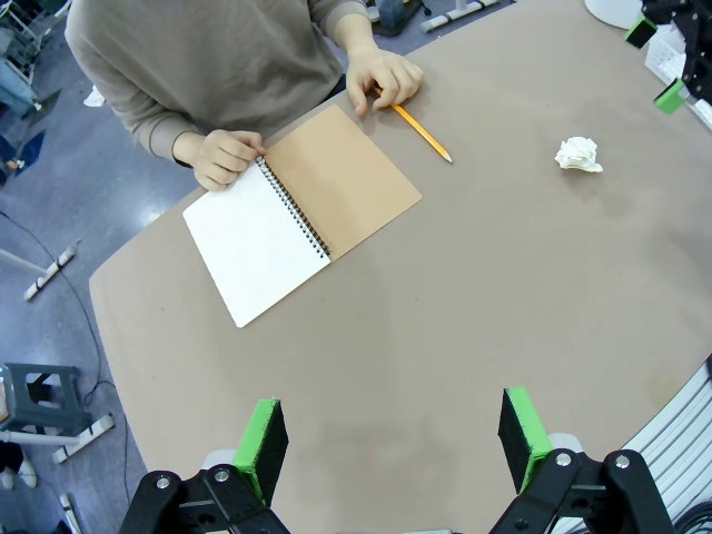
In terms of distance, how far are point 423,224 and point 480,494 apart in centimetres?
31.1

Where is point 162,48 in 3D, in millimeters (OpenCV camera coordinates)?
(-288, -335, 487)

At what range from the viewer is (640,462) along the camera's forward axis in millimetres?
77

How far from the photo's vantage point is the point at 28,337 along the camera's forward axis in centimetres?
170.9

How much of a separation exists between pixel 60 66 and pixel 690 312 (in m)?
4.386

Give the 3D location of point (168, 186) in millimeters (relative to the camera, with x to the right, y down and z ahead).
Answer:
(-889, -411, 1744)

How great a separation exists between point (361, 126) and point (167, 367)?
420 mm

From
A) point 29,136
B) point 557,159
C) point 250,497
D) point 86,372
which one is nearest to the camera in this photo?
point 250,497

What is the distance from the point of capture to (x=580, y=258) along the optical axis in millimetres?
411

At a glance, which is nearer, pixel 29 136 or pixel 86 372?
pixel 86 372

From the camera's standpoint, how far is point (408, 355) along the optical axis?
425 mm

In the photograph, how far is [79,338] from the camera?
1.604m

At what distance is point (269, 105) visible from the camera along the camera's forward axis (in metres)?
0.673

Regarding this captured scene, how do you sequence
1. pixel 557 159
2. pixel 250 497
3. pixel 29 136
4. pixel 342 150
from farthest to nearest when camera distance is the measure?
pixel 29 136 → pixel 342 150 → pixel 557 159 → pixel 250 497

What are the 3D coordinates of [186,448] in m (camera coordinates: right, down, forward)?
(-0.215, 0.223, 0.447)

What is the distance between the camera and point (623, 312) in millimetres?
381

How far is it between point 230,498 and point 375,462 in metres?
0.348

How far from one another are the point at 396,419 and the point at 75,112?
3.089 m

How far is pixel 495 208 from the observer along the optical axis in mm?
453

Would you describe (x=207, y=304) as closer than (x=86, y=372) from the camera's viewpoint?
Yes

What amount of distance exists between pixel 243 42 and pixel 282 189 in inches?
10.62

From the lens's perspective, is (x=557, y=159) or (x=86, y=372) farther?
(x=86, y=372)

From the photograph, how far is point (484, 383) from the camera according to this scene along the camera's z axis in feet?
1.305
